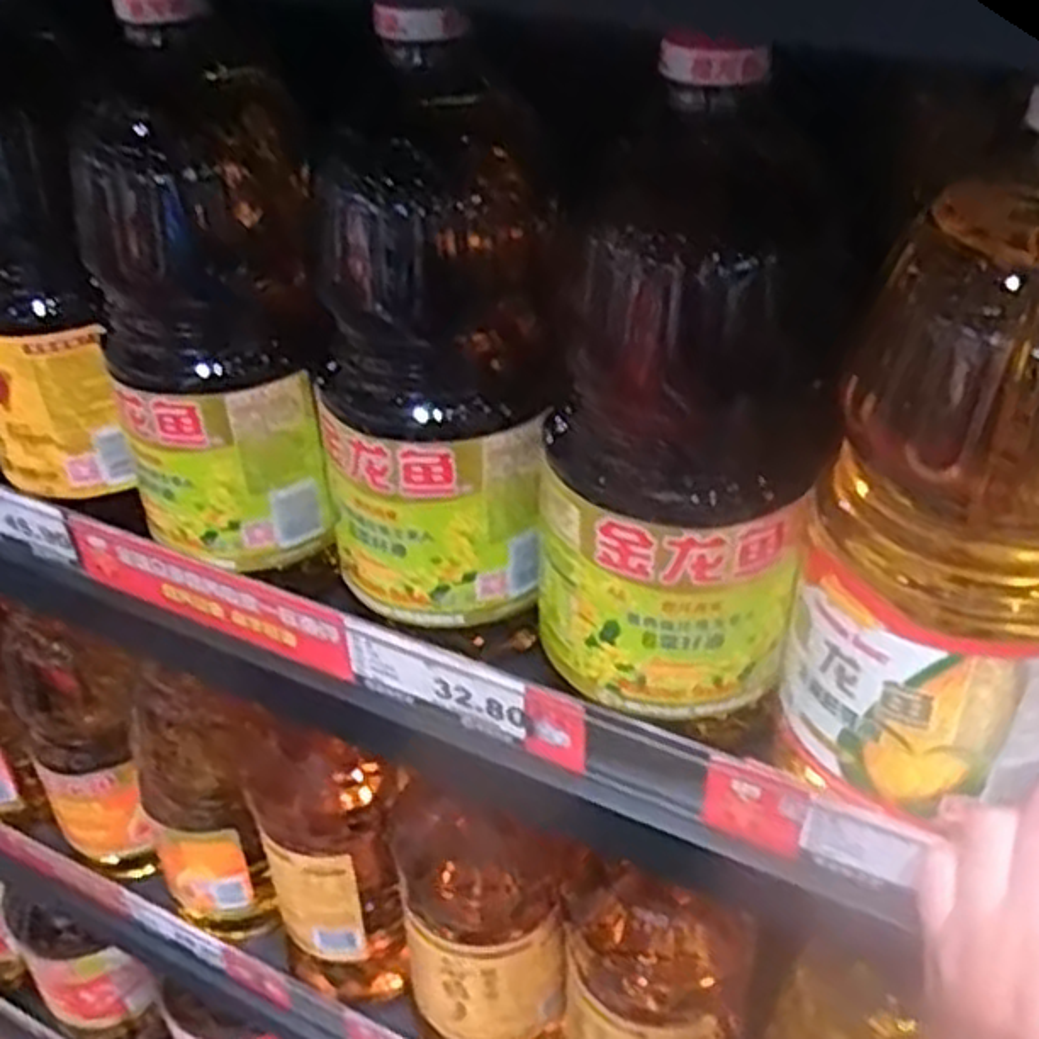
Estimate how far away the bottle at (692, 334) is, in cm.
39.9
